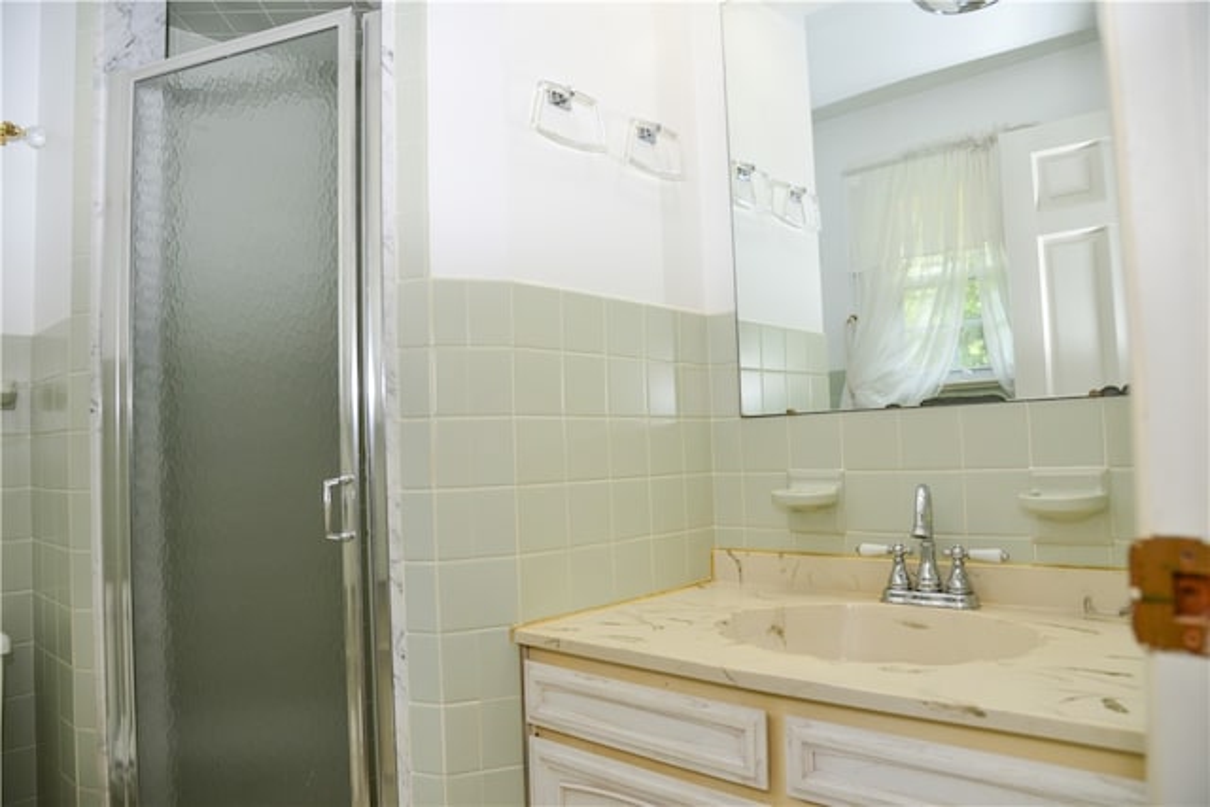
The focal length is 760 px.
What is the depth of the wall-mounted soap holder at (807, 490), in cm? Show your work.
Opposite edges: (772, 491), (842, 491)
Actual size ≈ 14.2 cm
Apparent size = 842 - 772 = 70 px
Depth = focal length · actual size / apparent size = 760 · 14.2 / 70 = 154.2 cm
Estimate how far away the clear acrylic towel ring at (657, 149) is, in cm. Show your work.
Opposite edges: (655, 122), (655, 176)
Actual size ≈ 11.7 cm
Apparent size = 176 - 122 = 54 px
Depth = focal length · actual size / apparent size = 760 · 11.7 / 54 = 164.7 cm
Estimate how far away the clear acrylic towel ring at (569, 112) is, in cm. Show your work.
Opposite edges: (531, 120), (603, 120)
Actual size ≈ 13.7 cm
Apparent size = 603 - 531 = 72 px
Depth = focal length · actual size / apparent size = 760 · 13.7 / 72 = 144.6 cm
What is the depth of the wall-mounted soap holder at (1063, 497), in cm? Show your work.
Opposite edges: (1018, 494), (1109, 493)
Actual size ≈ 15.1 cm
Apparent size = √((1109 - 1018)² + (494 - 493)²) = 91 px
Depth = focal length · actual size / apparent size = 760 · 15.1 / 91 = 126.1 cm
